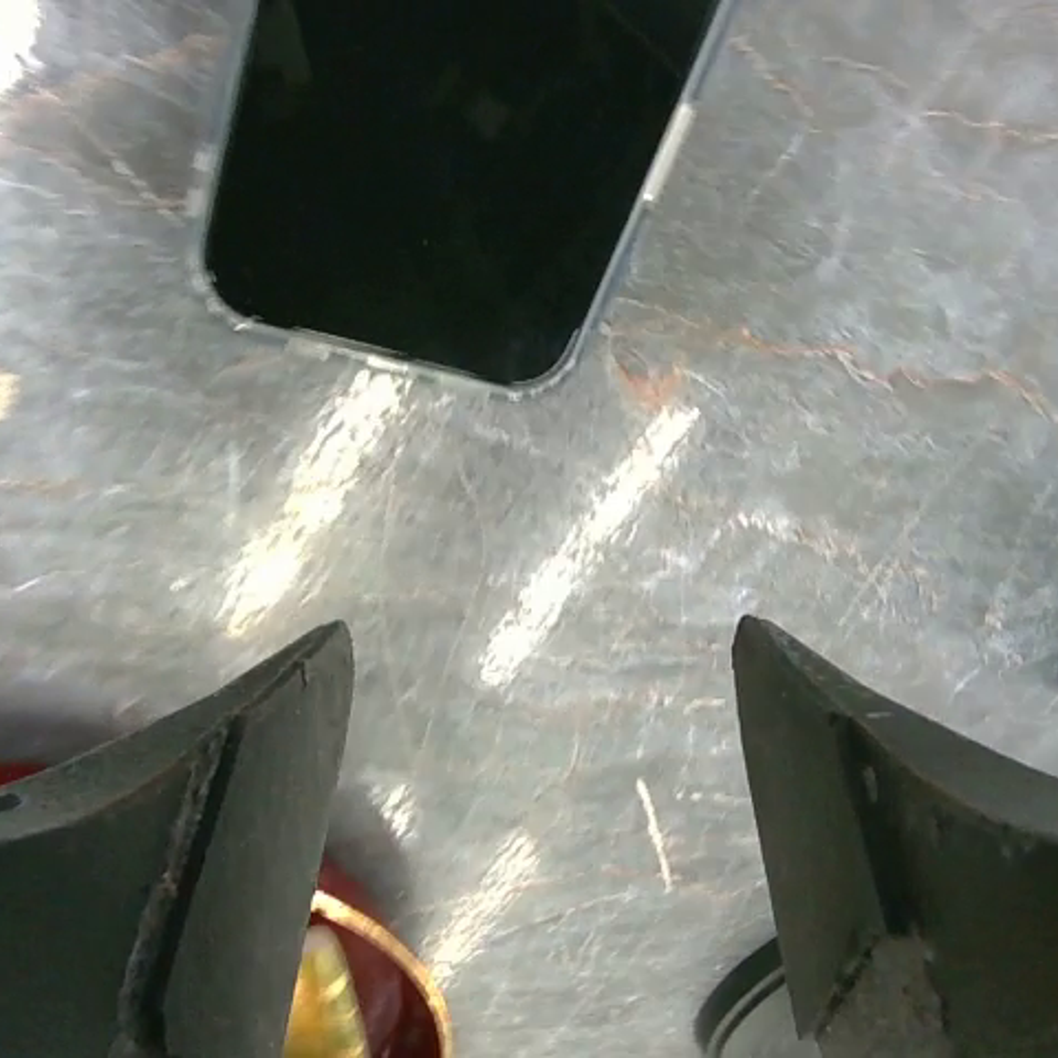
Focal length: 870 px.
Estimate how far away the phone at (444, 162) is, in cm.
15.1
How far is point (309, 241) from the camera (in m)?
0.142
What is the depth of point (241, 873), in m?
0.093
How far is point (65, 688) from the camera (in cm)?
18.1
